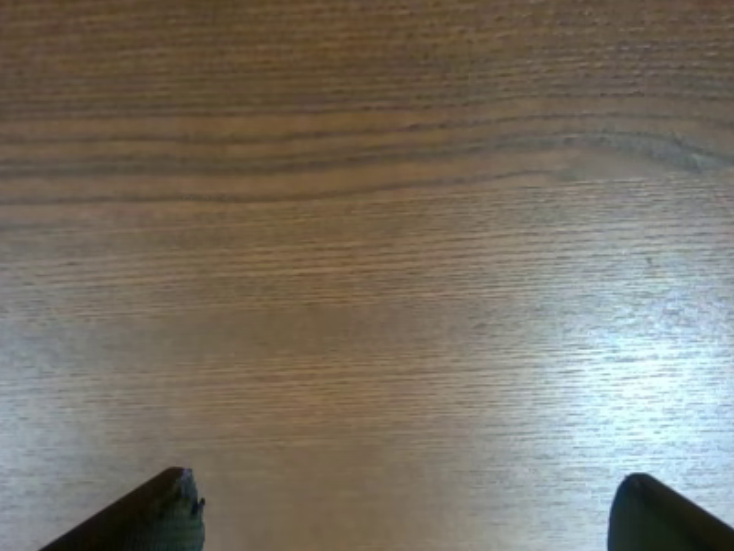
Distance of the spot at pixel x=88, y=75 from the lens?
19.3 cm
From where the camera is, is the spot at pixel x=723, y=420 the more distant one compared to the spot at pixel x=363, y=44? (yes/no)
yes
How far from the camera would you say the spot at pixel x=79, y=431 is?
25.0 cm
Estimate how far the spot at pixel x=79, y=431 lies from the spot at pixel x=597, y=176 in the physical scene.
22.5 cm
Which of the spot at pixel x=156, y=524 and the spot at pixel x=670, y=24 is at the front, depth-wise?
the spot at pixel x=156, y=524
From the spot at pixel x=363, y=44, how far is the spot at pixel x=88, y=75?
8.7 cm
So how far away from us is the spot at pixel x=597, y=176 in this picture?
19.8 cm
